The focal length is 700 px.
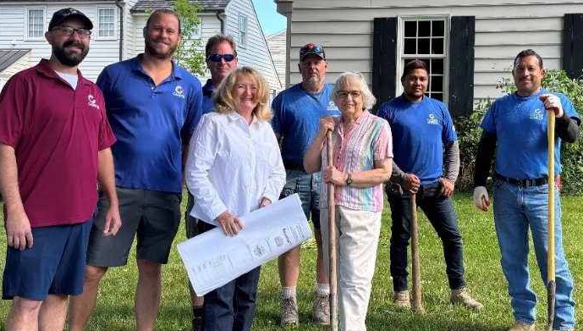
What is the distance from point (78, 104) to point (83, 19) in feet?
1.41

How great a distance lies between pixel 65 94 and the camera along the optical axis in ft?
11.0

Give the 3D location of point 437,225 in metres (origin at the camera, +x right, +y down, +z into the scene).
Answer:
(1.16, 0.48, 5.65)

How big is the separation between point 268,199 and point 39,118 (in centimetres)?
136

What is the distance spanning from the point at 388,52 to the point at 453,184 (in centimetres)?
718

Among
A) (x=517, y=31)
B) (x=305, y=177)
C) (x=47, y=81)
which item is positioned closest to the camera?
(x=47, y=81)

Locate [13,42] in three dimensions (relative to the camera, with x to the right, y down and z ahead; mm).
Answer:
(-10871, -4789, 27141)

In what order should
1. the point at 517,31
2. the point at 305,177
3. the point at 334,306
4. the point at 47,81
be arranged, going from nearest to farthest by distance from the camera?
the point at 47,81, the point at 334,306, the point at 305,177, the point at 517,31

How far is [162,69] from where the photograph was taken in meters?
4.18

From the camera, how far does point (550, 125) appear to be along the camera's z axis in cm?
437

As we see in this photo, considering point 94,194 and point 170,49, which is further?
point 170,49

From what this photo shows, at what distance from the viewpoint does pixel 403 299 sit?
568 cm

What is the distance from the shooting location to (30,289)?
3267 mm

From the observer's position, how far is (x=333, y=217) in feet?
13.6

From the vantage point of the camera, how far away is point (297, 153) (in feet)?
16.5

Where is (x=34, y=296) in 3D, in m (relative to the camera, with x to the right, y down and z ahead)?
(-1.20, 0.61, 3.28)

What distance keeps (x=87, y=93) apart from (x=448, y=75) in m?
9.65

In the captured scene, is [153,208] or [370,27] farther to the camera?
[370,27]

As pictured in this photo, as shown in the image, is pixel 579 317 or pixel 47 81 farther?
pixel 579 317

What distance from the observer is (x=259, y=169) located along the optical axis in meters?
4.00

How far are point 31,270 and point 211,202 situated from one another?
0.99 meters

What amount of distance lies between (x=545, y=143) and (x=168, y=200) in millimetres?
2439

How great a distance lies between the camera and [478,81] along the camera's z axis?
40.4ft
